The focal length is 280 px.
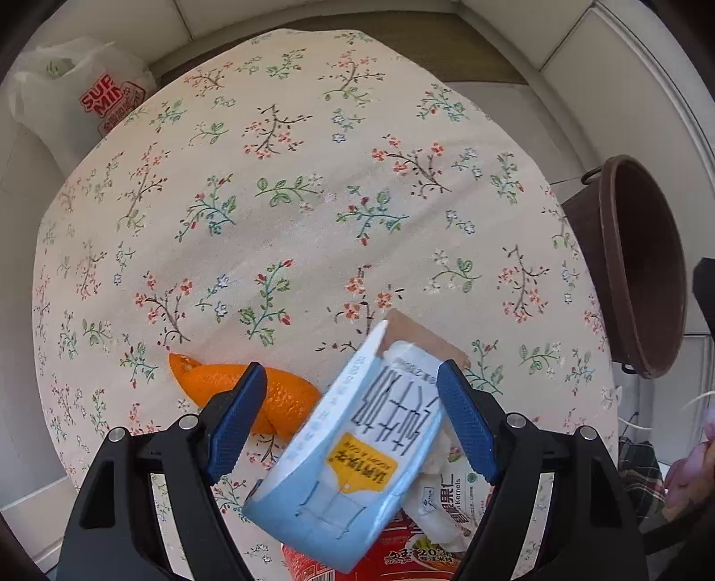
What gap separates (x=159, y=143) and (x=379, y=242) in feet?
0.693

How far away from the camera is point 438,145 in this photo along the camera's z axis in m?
0.178

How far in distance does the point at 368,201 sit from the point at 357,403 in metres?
0.123

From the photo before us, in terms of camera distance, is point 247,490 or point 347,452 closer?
point 347,452

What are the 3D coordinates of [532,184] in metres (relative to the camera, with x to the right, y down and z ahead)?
(0.150, -0.093, 0.182)

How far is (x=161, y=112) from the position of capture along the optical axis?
171mm

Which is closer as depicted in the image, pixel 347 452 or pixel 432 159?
pixel 347 452

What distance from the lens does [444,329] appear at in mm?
167

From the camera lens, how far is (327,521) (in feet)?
0.259

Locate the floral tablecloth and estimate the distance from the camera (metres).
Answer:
[291,201], 0.169 metres

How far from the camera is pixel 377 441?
98 mm

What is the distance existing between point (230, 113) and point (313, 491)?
255mm

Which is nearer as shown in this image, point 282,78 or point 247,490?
point 247,490

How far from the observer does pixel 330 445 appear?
0.093 metres

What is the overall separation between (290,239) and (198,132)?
13.3 cm

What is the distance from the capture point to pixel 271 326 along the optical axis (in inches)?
6.41

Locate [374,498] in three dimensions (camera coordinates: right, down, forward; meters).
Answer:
(0.008, 0.079, 0.087)

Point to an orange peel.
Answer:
(230,381)

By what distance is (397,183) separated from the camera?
0.173m
